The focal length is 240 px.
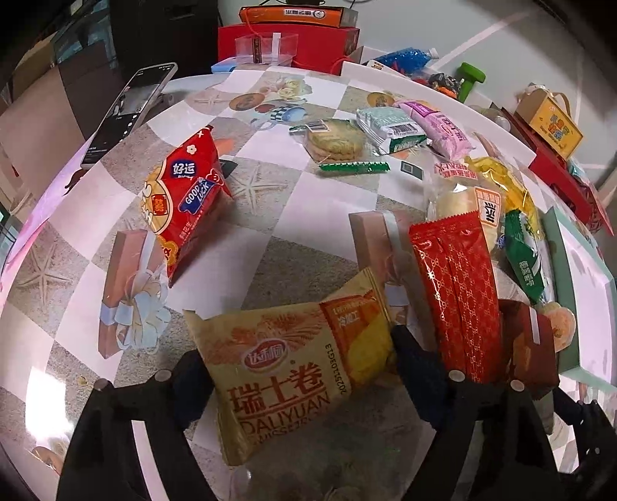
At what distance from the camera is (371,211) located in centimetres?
16.7

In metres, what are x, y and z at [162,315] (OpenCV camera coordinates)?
(-0.086, 0.030, 0.120)

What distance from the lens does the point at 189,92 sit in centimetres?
25.5

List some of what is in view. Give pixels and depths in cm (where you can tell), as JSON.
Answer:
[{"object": "phone", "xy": [127, 108]}, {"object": "pink pack", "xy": [440, 127], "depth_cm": 19.9}, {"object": "red peanut bag", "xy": [181, 197], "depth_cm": 10.4}, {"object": "yellow Swiss roll pack", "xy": [285, 366], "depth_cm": 8.4}]

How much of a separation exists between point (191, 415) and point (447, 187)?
184 mm

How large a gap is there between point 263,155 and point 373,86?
22.9cm

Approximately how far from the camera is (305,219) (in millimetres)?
158

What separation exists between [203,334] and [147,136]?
202 millimetres

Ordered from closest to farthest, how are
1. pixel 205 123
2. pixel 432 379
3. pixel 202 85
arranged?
1. pixel 432 379
2. pixel 205 123
3. pixel 202 85

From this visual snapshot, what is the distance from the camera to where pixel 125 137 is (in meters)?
0.17

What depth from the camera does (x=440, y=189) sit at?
134mm

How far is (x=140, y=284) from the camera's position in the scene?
0.415 feet

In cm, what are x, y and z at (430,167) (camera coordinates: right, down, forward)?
(12.9, -10.2, 20.9)

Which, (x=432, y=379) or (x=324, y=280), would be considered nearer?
(x=432, y=379)

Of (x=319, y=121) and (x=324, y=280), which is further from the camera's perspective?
(x=319, y=121)

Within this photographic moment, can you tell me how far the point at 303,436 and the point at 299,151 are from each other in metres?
0.21

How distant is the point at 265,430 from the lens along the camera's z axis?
0.244ft

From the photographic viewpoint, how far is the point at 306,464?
91 mm
